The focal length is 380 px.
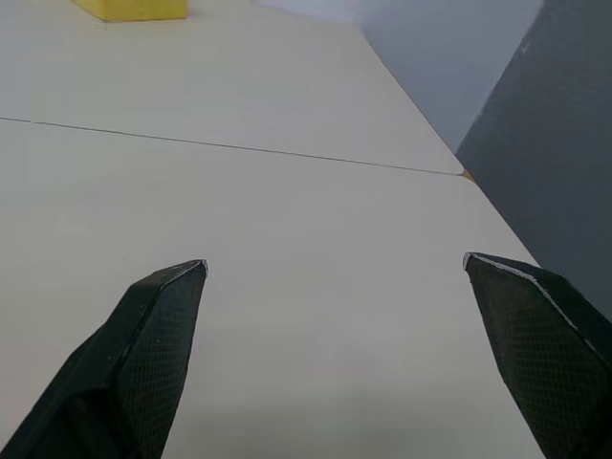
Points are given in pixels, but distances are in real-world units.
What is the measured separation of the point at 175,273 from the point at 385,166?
0.238 meters

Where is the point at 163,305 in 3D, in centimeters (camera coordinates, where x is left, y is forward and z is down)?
(2.7, 7.4, 1.5)

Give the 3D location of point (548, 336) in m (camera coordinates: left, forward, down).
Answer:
(-0.045, 0.068, 0.019)

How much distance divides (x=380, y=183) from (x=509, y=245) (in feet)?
0.320

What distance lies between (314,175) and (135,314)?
0.206 metres

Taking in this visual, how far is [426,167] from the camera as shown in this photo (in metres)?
0.315

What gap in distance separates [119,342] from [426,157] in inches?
12.37

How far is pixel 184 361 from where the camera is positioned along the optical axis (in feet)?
0.279

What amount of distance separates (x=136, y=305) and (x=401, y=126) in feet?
1.146

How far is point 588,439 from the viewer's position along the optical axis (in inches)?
2.33

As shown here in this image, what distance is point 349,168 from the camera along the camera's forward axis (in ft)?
0.923

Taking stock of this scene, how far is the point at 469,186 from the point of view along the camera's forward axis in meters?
0.307

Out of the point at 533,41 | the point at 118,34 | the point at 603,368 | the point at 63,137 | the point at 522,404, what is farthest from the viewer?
the point at 533,41

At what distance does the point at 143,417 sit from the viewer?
6.5 centimetres

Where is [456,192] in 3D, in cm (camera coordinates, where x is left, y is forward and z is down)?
(-12.3, 29.3, -2.9)

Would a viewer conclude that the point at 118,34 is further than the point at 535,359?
Yes

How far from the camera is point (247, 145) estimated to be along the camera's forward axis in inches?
10.67

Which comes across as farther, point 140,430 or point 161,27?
point 161,27

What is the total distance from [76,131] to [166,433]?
0.741 feet

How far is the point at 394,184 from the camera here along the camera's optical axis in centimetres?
27.9

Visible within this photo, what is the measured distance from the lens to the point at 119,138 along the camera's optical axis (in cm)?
24.4

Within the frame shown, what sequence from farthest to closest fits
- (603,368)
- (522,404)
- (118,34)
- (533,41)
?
(533,41) → (118,34) → (522,404) → (603,368)

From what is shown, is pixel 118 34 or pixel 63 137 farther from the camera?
pixel 118 34
